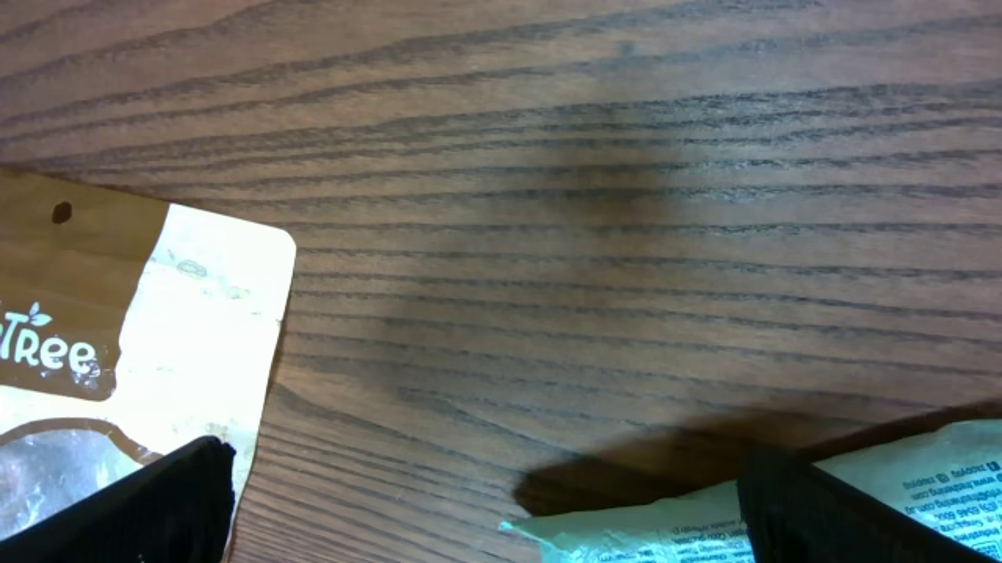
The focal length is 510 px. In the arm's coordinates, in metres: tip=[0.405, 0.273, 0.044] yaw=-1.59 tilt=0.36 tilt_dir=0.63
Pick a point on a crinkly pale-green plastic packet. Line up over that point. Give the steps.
Crinkly pale-green plastic packet: at (930, 474)
Where the gripper would land: (535, 378)
Offset right in the picture ≈ 0.085 m
Offset up in the picture ≈ -0.006 m
Picture right, in the arm's axes = (cos(yaw), sin(yaw)) = (cos(-1.59), sin(-1.59)) = (-0.019, -1.000)
Picture up, in the arm's axes = (-sin(yaw), cos(yaw)) = (1.000, -0.019)
Move = offset right × picture right + offset up × picture up = 0.085 × (-0.019, -1.000) + (-0.006) × (1.000, -0.019) = (-0.008, -0.085) m
New position = tip + move = (0.405, 0.273) + (-0.008, -0.085) = (0.397, 0.188) m
Distance to move = √((-0.008)² + (-0.085)²) = 0.085 m
Lined up to begin with (within 0.02 m)? 0.085 ≥ 0.02, so no
